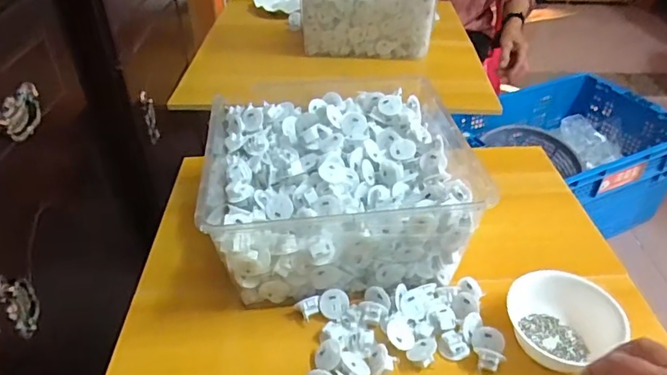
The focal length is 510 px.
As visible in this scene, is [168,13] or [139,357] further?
[168,13]

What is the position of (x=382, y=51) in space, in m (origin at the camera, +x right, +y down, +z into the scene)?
(0.097, -0.269, 1.002)

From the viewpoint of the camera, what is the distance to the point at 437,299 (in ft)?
1.858

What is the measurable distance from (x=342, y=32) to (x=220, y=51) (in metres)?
0.270

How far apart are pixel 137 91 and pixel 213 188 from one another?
26.8 centimetres

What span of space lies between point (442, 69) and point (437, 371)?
671 mm

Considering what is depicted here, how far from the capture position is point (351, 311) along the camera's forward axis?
1.844 feet

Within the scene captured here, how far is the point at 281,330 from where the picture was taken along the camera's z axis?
559mm

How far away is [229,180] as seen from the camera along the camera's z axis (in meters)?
0.610

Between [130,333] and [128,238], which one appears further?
[128,238]

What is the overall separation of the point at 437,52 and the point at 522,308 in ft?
2.120

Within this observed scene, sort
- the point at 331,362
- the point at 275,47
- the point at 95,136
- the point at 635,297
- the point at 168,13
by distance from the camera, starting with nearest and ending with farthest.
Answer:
1. the point at 331,362
2. the point at 635,297
3. the point at 95,136
4. the point at 168,13
5. the point at 275,47

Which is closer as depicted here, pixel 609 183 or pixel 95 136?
pixel 95 136

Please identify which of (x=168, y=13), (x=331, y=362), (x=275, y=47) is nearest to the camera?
(x=331, y=362)

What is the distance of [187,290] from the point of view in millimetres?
592

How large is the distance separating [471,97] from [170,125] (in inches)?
21.35

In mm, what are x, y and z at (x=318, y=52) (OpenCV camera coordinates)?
(-29, -270, 1010)

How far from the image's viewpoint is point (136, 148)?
2.642 ft

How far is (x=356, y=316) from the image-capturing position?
557 millimetres

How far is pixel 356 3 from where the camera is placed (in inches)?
36.43

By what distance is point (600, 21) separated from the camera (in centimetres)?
241.1

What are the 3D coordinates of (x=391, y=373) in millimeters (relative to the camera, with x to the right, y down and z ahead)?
(58, 187, 510)

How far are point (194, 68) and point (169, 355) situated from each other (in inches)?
24.93
